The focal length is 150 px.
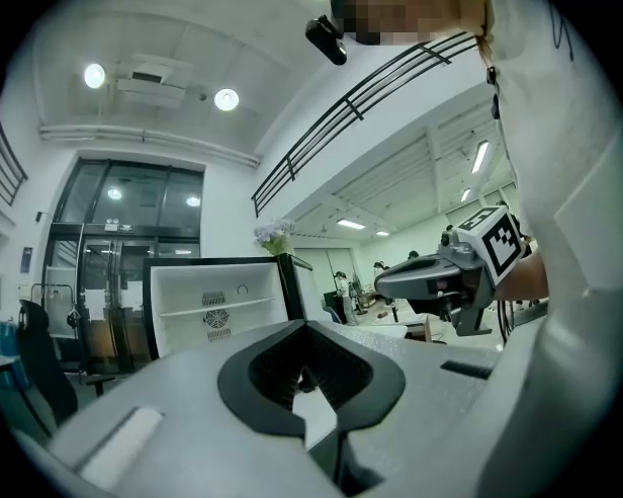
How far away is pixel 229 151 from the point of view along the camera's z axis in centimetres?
343.5

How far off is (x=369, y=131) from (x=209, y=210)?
3.435 metres

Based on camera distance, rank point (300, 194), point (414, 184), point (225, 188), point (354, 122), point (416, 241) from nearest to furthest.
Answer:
1. point (354, 122)
2. point (300, 194)
3. point (414, 184)
4. point (225, 188)
5. point (416, 241)

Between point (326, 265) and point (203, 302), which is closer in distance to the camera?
point (203, 302)

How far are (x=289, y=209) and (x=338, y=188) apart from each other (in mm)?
944

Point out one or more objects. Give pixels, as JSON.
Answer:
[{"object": "thin ledge", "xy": [224, 307]}]

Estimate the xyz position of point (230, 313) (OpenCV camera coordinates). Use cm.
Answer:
(-32.6, 25.9, 54.2)

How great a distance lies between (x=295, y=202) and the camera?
2.646 metres

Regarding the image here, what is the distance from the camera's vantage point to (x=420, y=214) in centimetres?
471.0

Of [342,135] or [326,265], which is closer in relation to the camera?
[342,135]

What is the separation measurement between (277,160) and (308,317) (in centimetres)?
375.0

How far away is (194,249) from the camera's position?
9.233ft

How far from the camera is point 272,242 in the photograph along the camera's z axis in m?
0.504

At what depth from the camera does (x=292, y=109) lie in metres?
2.953

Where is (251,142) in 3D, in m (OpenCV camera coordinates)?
(-1.757, -3.152, 3.775)

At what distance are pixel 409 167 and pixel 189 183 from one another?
492.3 cm

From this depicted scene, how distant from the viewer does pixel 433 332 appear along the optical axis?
1919 millimetres

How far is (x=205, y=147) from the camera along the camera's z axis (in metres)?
2.980
